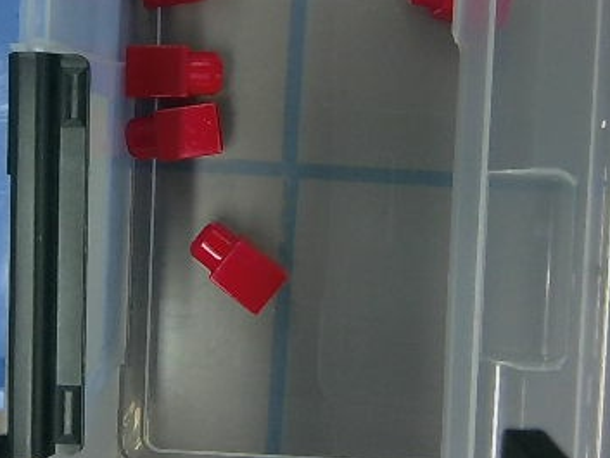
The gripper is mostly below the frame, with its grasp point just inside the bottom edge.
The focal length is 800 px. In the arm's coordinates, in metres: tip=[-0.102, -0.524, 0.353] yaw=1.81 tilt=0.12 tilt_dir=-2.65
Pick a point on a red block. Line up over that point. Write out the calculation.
Red block: at (244, 272)
Where the gripper would land: (231, 258)
Error right in the image ≈ 0.007 m
Error up in the image ≈ -0.008 m
Image right, in the arm's axes = (cos(yaw), sin(yaw)) = (cos(1.81), sin(1.81)) = (-0.237, 0.972)
Image up, in the arm's axes = (-sin(yaw), cos(yaw)) = (-0.972, -0.237)
Move = error right × image right + error up × image up = 0.007 × (-0.237, 0.972) + (-0.008) × (-0.972, -0.237) = (0.006, 0.009) m
Target = tip + move = (-0.102, -0.524) + (0.006, 0.009) = (-0.096, -0.515) m
Length of the move = √(0.006² + 0.009²) = 0.011 m
Lined up before moving (within 0.02 m)? 0.011 < 0.02, so yes
